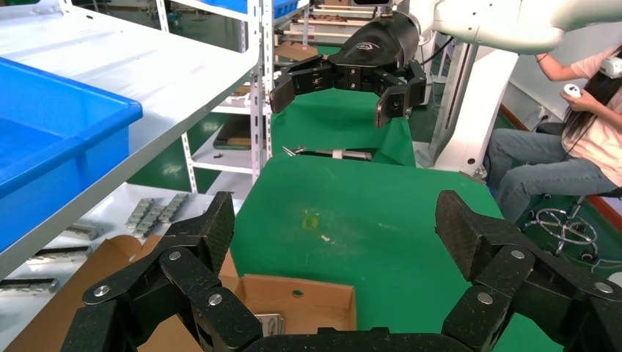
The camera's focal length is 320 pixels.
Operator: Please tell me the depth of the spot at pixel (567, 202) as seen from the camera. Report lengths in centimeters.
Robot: 216.2 centimeters.
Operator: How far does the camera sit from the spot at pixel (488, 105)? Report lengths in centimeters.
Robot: 171.6 centimeters.
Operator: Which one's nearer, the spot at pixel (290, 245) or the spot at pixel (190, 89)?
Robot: The spot at pixel (190, 89).
